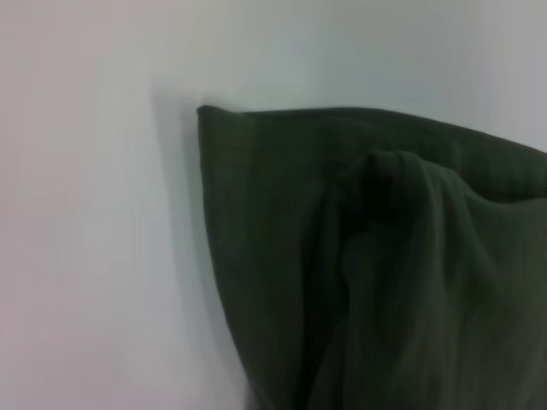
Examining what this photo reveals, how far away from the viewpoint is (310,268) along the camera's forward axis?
0.679 feet

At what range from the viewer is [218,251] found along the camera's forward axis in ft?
0.632

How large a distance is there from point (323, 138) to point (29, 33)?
114 mm

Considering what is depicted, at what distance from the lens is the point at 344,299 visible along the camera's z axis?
0.200 m

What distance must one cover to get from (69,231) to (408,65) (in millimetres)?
174

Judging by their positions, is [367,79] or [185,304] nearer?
[185,304]

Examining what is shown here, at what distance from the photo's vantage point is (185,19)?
19.9cm

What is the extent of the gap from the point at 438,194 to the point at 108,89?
0.123 metres

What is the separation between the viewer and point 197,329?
0.188 m

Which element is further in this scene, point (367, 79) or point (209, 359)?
point (367, 79)

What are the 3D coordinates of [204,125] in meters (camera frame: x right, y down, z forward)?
(-0.023, -0.031, 0.193)

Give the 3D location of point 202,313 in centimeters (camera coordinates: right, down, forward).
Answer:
(-2.3, 3.8, 19.0)

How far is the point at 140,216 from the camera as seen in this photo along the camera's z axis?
18.1cm

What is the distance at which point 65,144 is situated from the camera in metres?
0.171

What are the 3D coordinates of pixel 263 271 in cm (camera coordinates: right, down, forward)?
(-0.1, 2.4, 20.1)

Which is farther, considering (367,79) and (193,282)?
(367,79)

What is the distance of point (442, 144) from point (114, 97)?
0.505ft

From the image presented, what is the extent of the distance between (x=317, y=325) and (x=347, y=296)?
0.055 feet

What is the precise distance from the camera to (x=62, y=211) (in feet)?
0.554

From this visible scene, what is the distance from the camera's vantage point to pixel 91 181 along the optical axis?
17.4 cm
